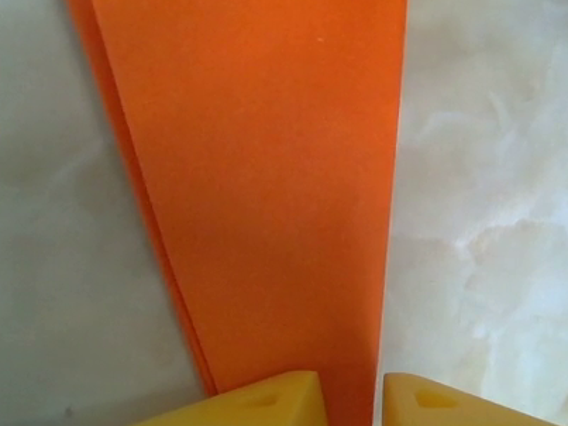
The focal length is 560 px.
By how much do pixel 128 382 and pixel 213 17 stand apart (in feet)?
0.176

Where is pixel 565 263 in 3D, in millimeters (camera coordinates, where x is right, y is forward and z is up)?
(63, 117, -11)

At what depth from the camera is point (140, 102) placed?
0.256 ft

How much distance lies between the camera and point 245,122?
84 millimetres

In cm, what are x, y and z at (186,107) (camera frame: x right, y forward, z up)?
(-1.4, 8.1, 1.5)

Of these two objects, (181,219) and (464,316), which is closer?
(181,219)

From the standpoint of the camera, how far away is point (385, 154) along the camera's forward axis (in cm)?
9.5

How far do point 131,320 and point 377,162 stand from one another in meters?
0.046

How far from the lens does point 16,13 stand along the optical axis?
7.1cm

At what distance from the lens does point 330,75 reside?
89 millimetres

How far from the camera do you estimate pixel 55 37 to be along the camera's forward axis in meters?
0.073

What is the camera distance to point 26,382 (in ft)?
0.253

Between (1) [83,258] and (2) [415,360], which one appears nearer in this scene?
(1) [83,258]

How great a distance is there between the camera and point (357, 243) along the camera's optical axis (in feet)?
0.309

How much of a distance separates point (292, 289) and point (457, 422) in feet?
0.107

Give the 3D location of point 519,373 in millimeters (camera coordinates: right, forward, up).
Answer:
(51, 115, -34)

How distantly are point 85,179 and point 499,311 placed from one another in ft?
0.270

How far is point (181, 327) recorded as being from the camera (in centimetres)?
8.4

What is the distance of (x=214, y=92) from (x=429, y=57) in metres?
0.040

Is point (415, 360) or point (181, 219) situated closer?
point (181, 219)

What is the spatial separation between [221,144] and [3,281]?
0.034m
